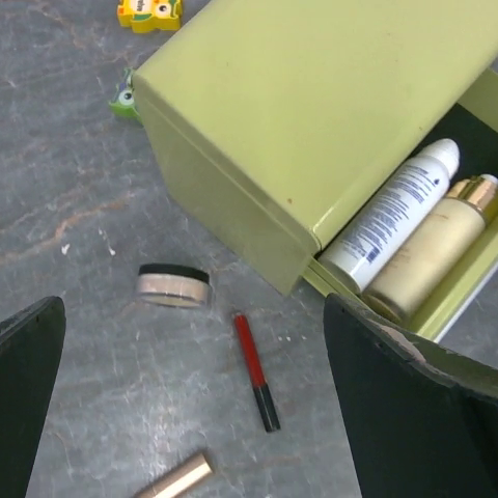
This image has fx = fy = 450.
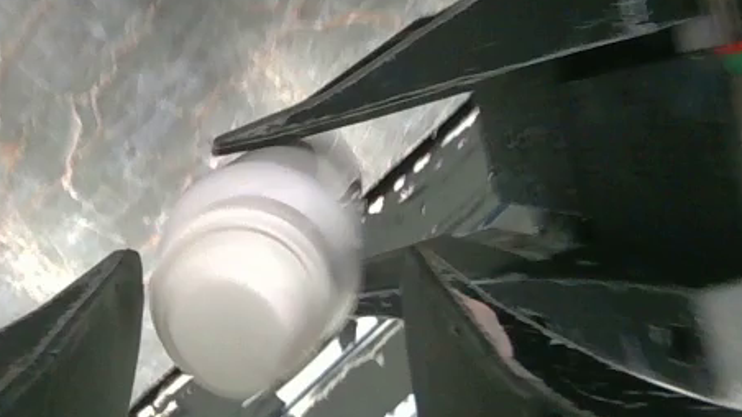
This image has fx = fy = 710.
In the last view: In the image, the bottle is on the left.
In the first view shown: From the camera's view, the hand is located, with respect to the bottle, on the left.
